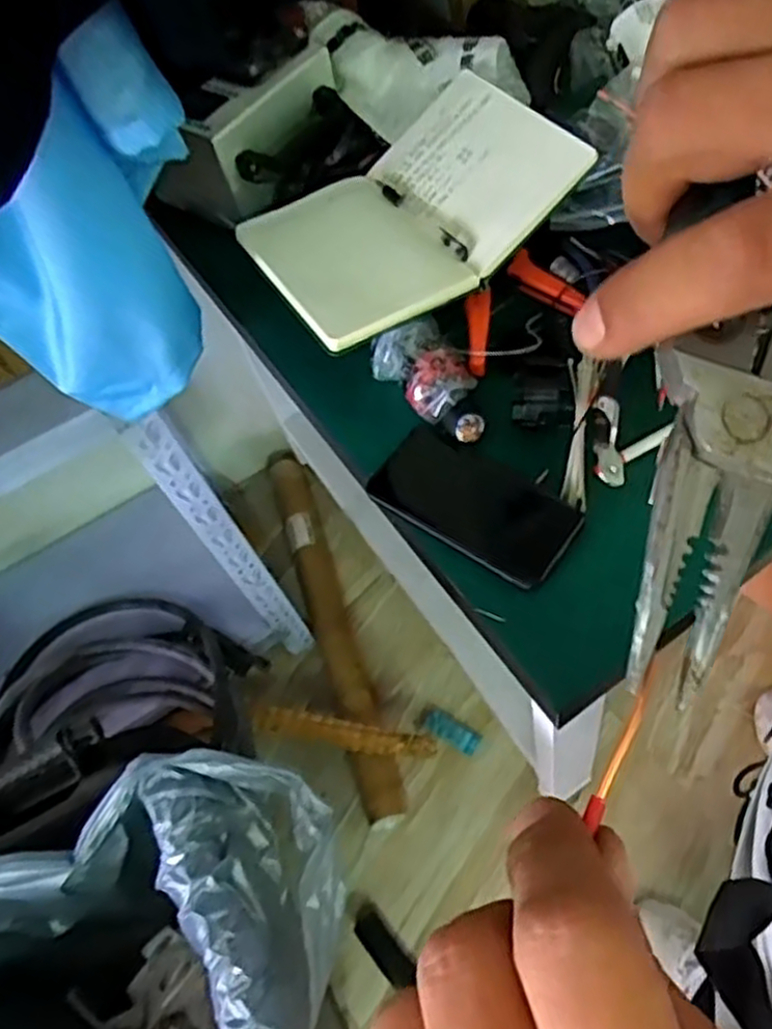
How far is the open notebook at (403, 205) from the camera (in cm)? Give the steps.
Edges: (289, 305), (555, 124)
Physical span ≈ 28.6 cm
Span in the image = √((555 − 289)² + (305 − 124)²) = 322 px
Focal length ≈ 780 px
Distance = focal length × physical span ÷ span in the image = 780 × 28.6 ÷ 322 = 69.3 cm
